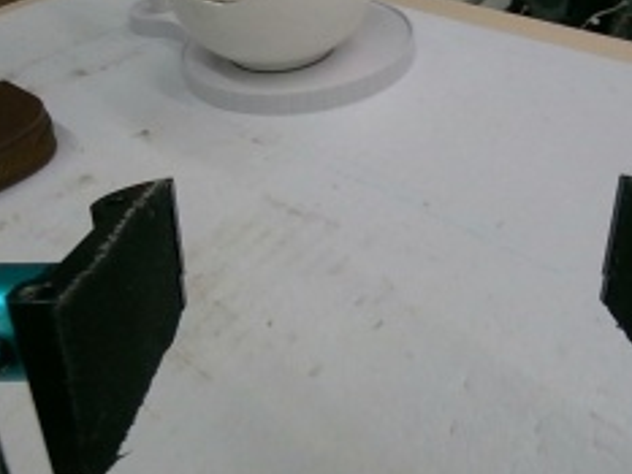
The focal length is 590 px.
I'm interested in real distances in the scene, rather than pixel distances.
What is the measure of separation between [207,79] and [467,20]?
0.684 feet

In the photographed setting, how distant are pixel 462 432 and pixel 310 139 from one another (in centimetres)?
20.1

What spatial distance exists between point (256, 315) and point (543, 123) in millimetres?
204

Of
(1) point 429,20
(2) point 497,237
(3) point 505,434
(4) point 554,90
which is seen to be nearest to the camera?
(3) point 505,434

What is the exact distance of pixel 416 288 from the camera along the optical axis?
0.25 m

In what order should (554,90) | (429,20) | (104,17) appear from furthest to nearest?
(104,17), (429,20), (554,90)

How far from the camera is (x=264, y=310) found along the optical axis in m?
0.25

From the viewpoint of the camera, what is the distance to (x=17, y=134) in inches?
13.26

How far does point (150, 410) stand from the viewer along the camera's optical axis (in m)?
0.22

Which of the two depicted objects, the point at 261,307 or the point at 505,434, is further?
the point at 261,307

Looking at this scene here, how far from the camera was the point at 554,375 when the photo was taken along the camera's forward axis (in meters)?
0.21

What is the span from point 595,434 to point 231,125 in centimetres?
26.7

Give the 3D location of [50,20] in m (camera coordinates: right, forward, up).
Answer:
(-0.237, 0.541, 0.194)

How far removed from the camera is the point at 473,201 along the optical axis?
0.29m

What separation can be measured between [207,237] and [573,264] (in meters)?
0.17

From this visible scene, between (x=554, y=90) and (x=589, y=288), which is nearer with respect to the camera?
(x=589, y=288)

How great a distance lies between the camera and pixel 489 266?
25.4cm

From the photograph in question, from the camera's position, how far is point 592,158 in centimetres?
30.5

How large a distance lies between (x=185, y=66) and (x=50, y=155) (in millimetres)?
111

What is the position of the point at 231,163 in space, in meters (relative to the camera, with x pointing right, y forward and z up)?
(-0.047, 0.337, 0.041)

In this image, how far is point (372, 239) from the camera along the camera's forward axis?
0.28 meters

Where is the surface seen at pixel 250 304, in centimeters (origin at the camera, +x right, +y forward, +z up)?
(-2.7, 25.4, -2.9)

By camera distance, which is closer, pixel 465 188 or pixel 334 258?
pixel 334 258
